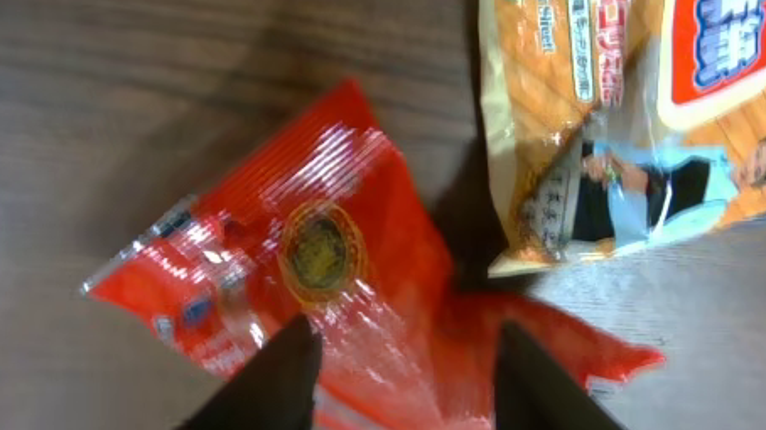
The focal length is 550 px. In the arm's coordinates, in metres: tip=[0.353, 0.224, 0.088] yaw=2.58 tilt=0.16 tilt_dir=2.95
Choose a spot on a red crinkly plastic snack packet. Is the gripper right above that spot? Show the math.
Red crinkly plastic snack packet: at (307, 238)
Spot straight below the gripper: (371, 198)
Gap right in the picture ≈ -0.017 m
Gap up in the picture ≈ -0.010 m
Picture right, in the arm's axes = (cos(yaw), sin(yaw)) = (cos(2.58), sin(2.58)) = (-0.846, 0.533)
Picture up, in the arm's axes = (-sin(yaw), cos(yaw)) = (-0.533, -0.846)
Move = gap right * picture right + gap up * picture up = -0.017 * (-0.846, 0.533) + (-0.010) * (-0.533, -0.846) = (0.020, -0.001) m
Target = tip + move = (0.353, 0.224) + (0.020, -0.001) = (0.373, 0.223) m
Length of the move = sqrt(0.020^2 + (-0.001)^2) = 0.02002 m
Lined up (within 0.02 m)? 0.02002 >= 0.02, so no
